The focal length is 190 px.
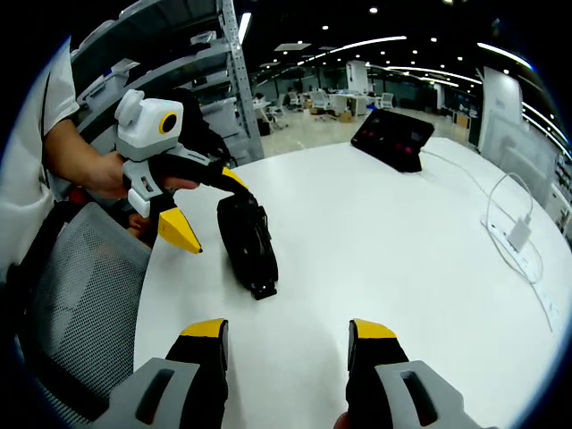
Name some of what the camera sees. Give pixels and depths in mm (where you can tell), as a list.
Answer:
- tape measure [246,242]: 177 mm
- mesh chair [81,296]

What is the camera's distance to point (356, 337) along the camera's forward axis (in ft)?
0.26

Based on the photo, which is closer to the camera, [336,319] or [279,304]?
[336,319]

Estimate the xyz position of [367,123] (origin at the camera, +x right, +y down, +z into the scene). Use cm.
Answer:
(23.1, -30.4, 46.1)

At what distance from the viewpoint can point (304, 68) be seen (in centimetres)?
407.3

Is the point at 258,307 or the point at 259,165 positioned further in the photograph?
the point at 259,165

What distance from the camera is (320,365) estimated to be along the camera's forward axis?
0.13 m

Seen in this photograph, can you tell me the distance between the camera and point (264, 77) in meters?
4.09

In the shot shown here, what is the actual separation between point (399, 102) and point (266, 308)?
6132 millimetres

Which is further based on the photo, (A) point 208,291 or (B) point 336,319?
(A) point 208,291

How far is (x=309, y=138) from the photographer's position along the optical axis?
8.868ft

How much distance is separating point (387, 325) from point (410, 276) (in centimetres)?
6.7

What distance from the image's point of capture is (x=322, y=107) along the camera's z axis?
3.63 m

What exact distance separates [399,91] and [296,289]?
6.16 m

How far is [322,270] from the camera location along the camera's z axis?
207 millimetres

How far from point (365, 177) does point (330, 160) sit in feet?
0.35

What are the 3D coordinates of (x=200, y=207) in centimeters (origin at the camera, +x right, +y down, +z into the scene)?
(-18.5, -4.1, 36.4)

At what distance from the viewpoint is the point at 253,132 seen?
82.5 cm
